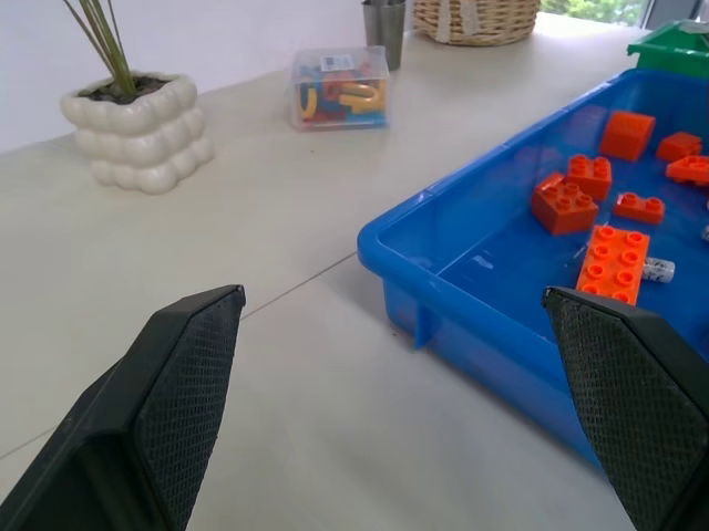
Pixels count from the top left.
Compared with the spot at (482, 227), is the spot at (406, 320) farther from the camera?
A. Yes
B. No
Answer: B.
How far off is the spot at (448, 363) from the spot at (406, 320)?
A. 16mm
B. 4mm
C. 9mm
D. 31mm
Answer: D.
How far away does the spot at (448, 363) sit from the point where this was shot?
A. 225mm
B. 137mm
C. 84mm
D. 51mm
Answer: A.
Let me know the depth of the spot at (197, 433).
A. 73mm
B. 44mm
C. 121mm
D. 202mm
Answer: A.
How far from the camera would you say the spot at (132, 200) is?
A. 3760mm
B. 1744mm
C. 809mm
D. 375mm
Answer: D.
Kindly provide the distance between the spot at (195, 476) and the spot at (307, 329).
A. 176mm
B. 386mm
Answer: A.
